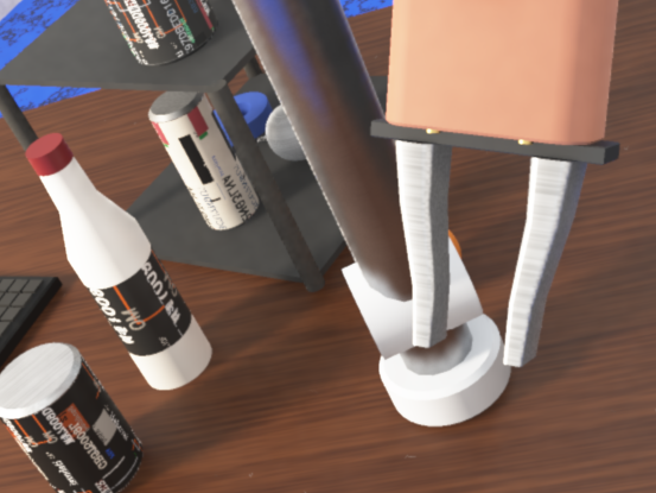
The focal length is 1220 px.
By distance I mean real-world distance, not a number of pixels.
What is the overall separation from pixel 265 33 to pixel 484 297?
14.66 inches

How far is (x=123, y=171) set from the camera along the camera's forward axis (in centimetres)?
131.0

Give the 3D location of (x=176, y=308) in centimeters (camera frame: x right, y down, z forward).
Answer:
(-12.1, 4.9, 97.0)

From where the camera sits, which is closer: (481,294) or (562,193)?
(562,193)

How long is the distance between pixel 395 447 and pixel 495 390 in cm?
8.0

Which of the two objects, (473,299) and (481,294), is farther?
(481,294)

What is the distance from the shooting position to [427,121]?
42.5 cm

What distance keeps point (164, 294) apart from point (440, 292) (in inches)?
21.06

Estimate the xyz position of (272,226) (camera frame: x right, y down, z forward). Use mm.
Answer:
(-51, -18, 1113)

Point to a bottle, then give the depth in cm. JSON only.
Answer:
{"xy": [122, 271], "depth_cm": 92.6}

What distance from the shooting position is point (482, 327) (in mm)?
865

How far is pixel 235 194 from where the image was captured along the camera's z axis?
1112 millimetres

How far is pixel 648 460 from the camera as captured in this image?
76.9cm

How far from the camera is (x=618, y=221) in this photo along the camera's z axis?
952 millimetres

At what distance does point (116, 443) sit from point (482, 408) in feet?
0.901

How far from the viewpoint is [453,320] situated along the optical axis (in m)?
0.814

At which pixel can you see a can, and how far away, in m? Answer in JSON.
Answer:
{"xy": [67, 424], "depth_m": 0.875}

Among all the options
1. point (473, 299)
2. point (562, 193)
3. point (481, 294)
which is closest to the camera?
point (562, 193)

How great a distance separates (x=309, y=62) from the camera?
650 mm
